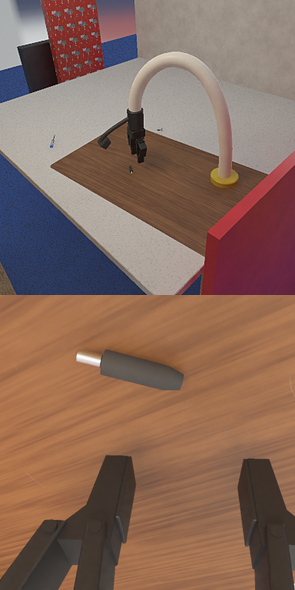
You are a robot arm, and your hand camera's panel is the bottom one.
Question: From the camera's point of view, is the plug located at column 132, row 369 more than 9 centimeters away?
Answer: Yes

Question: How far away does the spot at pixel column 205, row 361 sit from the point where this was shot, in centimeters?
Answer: 12.9

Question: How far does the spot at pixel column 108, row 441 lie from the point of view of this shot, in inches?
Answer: 6.6

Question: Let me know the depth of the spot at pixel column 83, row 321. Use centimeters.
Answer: 12.5

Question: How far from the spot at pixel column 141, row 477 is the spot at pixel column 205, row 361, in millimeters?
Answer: 85

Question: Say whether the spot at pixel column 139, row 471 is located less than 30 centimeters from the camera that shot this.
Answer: Yes

